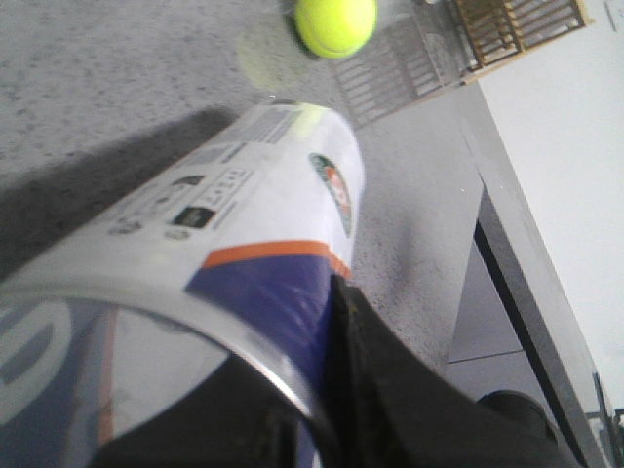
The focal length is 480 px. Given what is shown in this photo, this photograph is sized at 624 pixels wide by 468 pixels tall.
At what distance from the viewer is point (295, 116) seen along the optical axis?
0.190 metres

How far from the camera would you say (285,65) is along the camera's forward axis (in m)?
0.344

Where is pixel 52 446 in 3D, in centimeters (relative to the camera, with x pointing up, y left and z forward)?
(-5.5, 6.1, 11.3)

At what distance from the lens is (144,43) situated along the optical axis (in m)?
0.226

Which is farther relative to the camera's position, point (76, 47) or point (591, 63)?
point (591, 63)

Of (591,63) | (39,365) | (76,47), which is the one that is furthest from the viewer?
(591,63)

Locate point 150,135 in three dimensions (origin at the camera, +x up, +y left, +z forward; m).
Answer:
(0.034, 0.072, 0.212)

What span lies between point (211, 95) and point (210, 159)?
0.408 ft

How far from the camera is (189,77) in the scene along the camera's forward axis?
0.247m

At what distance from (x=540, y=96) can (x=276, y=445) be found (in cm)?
132.2

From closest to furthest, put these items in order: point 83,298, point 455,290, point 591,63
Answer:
point 83,298, point 455,290, point 591,63

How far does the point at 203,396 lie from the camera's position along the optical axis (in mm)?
72

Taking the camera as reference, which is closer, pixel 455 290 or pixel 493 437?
pixel 493 437

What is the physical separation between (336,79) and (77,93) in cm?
26.7

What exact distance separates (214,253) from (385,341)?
0.127 ft

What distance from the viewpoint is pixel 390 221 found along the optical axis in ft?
1.392

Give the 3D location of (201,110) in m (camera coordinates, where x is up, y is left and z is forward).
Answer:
(0.052, 0.057, 0.247)

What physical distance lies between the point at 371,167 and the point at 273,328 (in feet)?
1.139

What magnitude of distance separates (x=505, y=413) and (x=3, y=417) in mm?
461

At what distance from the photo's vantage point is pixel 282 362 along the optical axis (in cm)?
8.4

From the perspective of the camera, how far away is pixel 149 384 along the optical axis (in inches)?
4.93

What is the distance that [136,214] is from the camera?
11.0 centimetres
